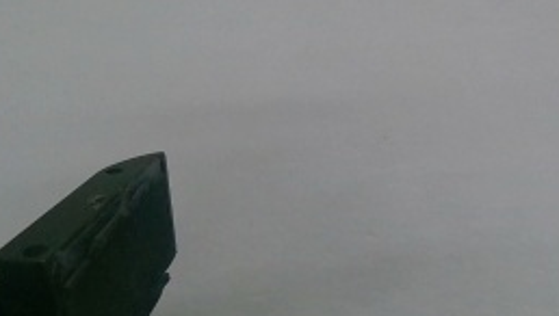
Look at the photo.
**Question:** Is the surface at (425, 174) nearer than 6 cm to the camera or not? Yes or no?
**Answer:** No

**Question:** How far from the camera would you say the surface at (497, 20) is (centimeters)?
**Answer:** Somewhere near 20.8 cm.

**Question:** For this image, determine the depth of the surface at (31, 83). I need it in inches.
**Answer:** Roughly 6.7 in.

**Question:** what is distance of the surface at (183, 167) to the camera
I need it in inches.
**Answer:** Somewhere near 6.0 in.

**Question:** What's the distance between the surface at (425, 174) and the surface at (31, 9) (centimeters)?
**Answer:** I get 16.2 cm.

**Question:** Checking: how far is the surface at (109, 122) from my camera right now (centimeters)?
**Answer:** Maybe 16.1 cm.

